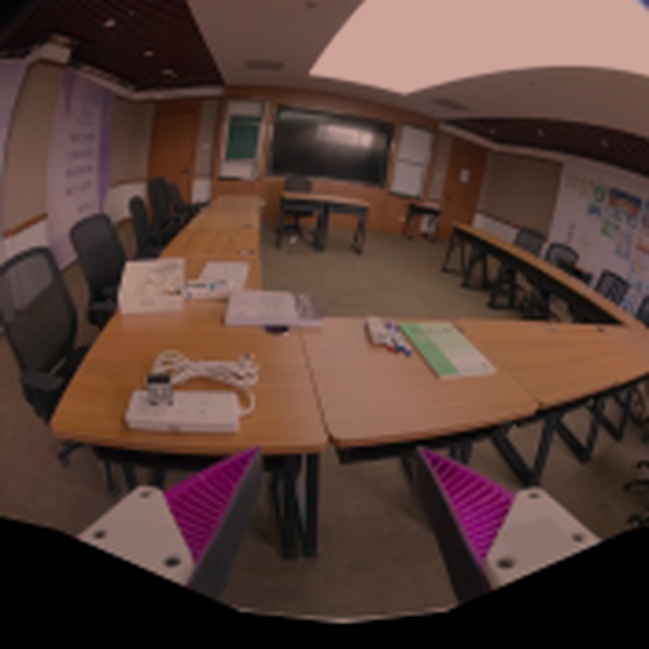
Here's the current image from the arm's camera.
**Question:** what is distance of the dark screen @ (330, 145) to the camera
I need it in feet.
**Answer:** 17.4 ft

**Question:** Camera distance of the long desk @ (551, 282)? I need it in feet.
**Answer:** 8.5 ft

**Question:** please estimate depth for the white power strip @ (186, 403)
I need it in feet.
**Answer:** 1.8 ft

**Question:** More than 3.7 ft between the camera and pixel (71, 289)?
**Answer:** yes

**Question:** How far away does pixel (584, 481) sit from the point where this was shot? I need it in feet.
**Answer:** 4.1 ft

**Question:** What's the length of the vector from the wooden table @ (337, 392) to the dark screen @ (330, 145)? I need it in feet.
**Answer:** 18.9 ft

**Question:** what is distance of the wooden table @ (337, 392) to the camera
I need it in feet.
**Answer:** 2.3 ft

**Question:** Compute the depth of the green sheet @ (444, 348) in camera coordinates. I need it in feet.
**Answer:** 3.0 ft

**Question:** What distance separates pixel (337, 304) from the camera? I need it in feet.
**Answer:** 9.7 ft

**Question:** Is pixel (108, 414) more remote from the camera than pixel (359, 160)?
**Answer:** no

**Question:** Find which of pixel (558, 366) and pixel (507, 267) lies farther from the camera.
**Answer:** pixel (507, 267)

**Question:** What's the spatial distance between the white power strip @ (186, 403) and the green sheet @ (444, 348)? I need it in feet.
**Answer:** 2.3 ft

